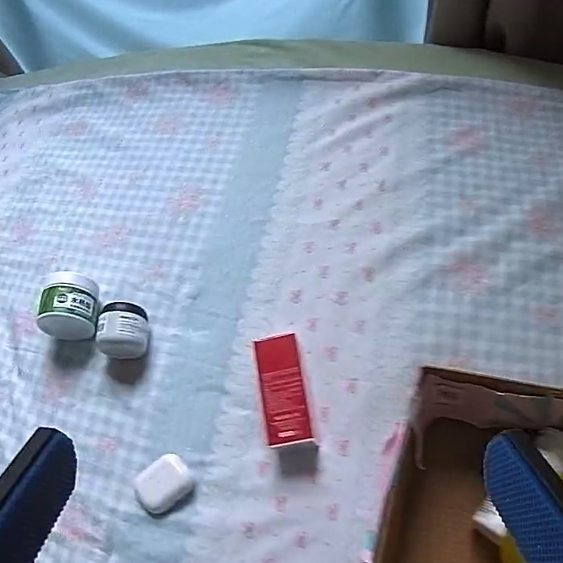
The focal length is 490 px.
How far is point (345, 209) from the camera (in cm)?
55.5
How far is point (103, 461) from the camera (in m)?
0.461
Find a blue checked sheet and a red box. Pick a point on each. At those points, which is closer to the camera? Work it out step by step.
Blue checked sheet: at (435, 200), depth ≈ 53.8 cm
Red box: at (285, 390), depth ≈ 43.2 cm
Compare the depths: 43.2 < 53.8
Closer: red box
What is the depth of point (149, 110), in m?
0.711
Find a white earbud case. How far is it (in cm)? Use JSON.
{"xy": [164, 482], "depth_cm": 43.2}
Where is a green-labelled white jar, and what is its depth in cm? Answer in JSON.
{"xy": [67, 304], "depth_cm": 49.3}
